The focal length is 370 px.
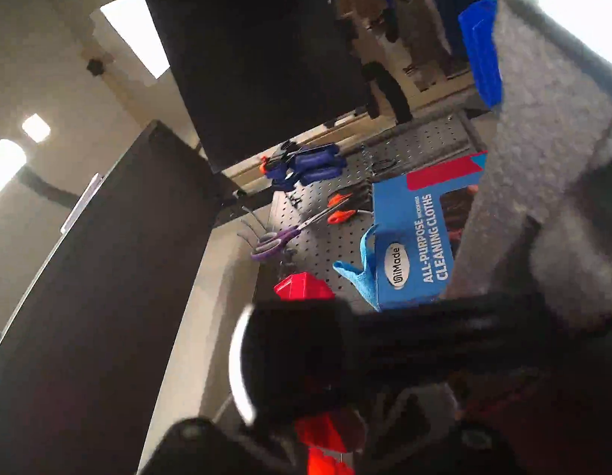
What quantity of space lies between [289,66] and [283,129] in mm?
119

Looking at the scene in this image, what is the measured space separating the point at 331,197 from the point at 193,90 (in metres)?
0.36

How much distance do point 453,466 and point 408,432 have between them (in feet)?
0.05

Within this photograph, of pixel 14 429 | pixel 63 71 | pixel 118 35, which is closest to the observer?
pixel 14 429

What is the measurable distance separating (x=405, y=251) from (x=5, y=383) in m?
0.55

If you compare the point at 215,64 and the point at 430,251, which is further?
the point at 215,64

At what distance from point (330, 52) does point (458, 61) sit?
0.67 meters

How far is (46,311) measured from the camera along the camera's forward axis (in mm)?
538

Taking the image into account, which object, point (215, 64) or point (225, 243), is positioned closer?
point (215, 64)

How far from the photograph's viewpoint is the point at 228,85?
29.23 inches

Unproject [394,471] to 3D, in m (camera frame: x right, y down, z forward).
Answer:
(0.017, 0.045, 0.065)

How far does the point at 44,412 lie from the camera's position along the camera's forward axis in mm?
474

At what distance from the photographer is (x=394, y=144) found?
34.04 inches

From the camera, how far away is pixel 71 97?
2299 millimetres

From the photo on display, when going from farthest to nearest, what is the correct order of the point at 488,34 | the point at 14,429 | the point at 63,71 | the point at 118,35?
1. the point at 63,71
2. the point at 118,35
3. the point at 488,34
4. the point at 14,429

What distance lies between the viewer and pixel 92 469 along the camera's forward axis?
0.50m

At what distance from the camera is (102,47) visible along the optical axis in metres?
1.12

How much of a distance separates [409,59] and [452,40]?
387mm

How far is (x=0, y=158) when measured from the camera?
2.289ft

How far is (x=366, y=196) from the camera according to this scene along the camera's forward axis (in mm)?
741

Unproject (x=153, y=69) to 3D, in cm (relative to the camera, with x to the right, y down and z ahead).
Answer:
(-50.9, -56.0, 119.9)

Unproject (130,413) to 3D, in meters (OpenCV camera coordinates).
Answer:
(-0.309, 0.303, 0.599)

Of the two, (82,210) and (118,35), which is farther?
(118,35)
